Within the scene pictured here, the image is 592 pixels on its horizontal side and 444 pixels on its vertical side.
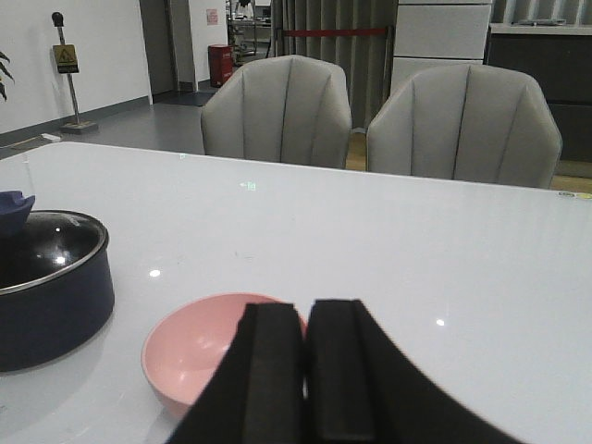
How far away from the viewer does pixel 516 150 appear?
1.160 meters

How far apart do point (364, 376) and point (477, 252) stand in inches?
22.77

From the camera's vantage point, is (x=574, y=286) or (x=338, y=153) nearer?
(x=574, y=286)

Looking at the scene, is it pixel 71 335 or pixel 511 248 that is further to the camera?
pixel 511 248

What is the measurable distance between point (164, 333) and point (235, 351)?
317mm

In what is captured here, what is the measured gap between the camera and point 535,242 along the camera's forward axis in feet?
2.105

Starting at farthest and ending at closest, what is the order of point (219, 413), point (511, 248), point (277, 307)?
point (511, 248), point (277, 307), point (219, 413)

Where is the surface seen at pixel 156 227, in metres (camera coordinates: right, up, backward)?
(-0.207, -0.024, -0.693)

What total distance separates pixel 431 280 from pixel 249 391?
50.9cm

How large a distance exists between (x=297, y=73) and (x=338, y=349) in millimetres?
1410

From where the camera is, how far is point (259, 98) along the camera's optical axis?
4.760 feet

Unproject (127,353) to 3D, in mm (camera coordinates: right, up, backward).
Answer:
(-158, -136, -437)

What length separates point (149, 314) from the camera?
19.40 inches

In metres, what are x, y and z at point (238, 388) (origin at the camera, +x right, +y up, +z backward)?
(-0.009, -0.030, -0.079)

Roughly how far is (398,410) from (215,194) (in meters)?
0.758

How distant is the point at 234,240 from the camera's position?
65.1 centimetres

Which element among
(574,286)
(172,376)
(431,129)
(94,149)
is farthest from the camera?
(431,129)

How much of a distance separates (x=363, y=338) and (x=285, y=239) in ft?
1.837

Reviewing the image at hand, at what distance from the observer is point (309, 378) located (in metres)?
0.090

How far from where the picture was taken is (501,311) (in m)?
0.500

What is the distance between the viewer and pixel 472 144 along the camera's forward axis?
1.245m

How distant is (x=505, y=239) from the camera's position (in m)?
0.651

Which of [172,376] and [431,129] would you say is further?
[431,129]
